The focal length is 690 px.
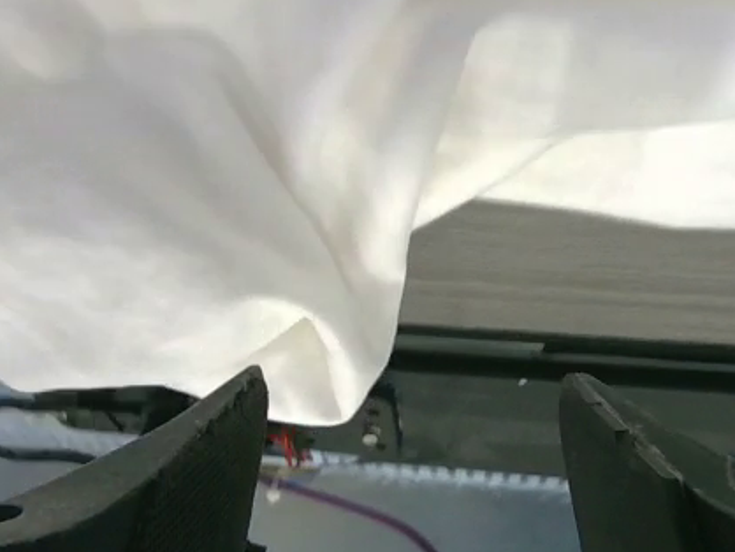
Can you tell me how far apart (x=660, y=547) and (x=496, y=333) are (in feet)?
0.701

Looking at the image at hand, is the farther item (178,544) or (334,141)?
(334,141)

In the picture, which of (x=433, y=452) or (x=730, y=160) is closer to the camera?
(x=730, y=160)

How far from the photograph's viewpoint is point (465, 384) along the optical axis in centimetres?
33.0

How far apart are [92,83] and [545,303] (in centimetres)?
17.9

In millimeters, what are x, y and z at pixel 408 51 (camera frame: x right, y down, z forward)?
(10, -54, 167)

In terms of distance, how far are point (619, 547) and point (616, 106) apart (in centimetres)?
11.3

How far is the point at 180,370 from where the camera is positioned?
190 mm

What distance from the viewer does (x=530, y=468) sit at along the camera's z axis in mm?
388

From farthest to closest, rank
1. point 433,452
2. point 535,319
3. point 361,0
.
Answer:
point 433,452
point 535,319
point 361,0

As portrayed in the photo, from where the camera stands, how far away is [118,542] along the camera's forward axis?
0.076 meters

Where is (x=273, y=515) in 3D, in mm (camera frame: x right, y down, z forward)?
(-70, 179, 518)

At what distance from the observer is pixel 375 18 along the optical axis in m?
0.160

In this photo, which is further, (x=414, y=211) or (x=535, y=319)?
(x=535, y=319)

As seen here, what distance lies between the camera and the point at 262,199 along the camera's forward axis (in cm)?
18.8

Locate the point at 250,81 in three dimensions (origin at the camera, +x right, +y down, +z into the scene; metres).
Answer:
(-0.028, -0.047, 0.172)

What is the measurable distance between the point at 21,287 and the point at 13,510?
0.110 meters

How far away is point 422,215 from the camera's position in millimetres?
208

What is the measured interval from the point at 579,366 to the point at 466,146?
6.24 inches

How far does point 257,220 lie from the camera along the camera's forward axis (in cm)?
18.5

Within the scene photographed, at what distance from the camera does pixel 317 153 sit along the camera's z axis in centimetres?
18.8

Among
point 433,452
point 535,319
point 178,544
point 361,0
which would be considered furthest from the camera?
point 433,452

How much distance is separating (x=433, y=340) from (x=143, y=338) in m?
0.156
